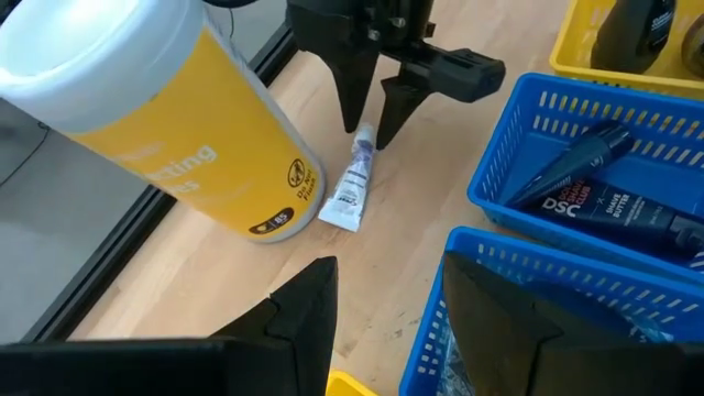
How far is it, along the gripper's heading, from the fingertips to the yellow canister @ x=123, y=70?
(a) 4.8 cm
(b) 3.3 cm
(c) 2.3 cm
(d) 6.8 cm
d
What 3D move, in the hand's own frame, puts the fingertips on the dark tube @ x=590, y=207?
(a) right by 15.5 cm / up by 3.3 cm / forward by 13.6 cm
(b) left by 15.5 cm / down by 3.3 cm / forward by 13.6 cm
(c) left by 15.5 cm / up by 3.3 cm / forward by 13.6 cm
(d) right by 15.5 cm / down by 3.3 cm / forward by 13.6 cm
d
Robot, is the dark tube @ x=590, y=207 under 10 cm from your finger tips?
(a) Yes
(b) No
b
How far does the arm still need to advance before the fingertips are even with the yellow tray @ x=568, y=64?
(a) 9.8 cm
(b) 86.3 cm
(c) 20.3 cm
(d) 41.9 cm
c
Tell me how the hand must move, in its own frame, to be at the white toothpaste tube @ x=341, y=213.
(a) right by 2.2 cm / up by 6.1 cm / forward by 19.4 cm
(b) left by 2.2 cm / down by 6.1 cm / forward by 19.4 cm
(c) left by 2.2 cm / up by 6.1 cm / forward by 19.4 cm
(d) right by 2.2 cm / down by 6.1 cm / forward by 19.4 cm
b
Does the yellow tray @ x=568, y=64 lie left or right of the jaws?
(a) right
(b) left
a
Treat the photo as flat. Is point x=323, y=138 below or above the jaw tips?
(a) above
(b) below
a
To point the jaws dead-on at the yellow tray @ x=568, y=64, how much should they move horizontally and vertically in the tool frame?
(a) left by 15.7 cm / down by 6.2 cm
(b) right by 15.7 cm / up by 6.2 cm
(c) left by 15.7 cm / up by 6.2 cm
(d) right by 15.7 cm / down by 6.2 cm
b
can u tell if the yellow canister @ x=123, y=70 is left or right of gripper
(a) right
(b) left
b
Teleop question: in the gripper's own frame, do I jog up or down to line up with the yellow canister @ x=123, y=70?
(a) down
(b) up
b
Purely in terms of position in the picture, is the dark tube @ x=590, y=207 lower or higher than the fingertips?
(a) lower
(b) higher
b
